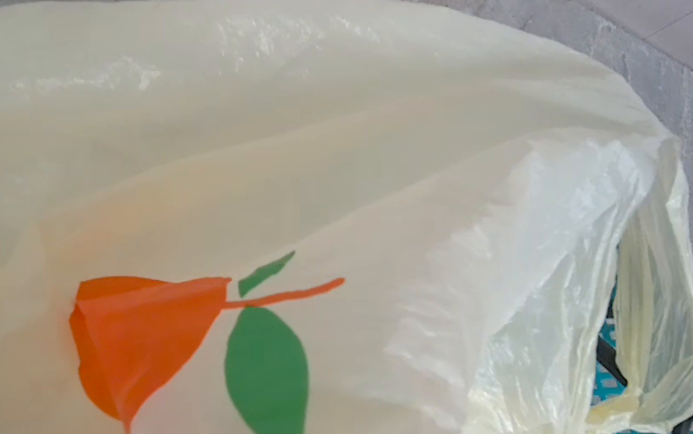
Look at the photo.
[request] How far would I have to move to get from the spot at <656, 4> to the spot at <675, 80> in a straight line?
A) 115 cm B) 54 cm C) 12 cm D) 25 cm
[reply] C
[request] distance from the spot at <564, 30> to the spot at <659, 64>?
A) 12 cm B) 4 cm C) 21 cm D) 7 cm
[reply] C
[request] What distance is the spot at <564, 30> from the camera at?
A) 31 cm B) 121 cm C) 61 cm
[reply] C
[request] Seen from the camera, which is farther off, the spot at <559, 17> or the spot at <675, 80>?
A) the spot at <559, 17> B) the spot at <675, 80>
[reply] B
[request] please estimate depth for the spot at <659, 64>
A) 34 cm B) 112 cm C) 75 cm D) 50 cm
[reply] C
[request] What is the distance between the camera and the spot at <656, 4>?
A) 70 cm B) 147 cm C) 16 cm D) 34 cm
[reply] A
